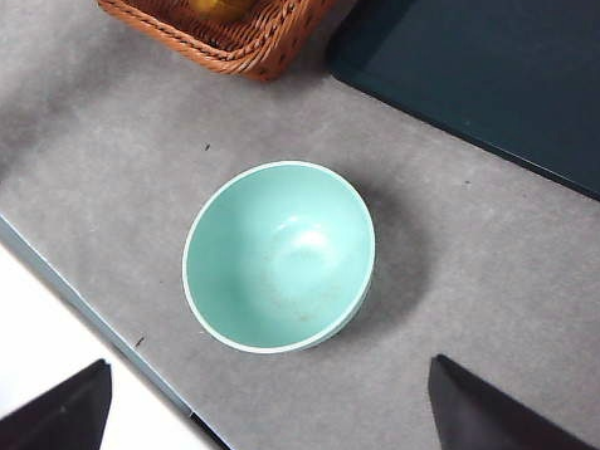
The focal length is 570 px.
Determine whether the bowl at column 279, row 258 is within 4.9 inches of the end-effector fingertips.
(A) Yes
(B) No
(B) No

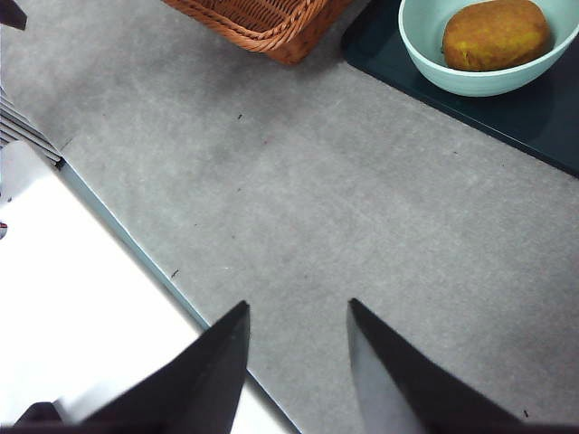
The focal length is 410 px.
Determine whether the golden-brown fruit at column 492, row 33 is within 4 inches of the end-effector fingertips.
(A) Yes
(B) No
(B) No

